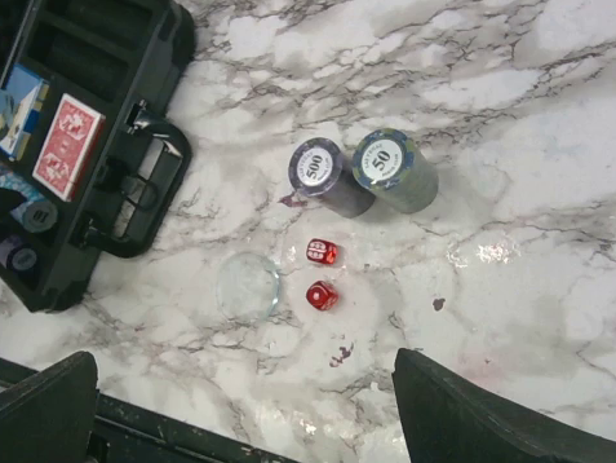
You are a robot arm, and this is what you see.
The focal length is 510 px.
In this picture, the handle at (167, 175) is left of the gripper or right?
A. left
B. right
A. left
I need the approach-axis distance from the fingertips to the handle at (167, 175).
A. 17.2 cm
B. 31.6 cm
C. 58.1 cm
B. 31.6 cm
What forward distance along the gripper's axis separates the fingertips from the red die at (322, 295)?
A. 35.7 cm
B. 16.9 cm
B. 16.9 cm
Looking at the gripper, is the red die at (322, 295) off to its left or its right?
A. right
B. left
A. right
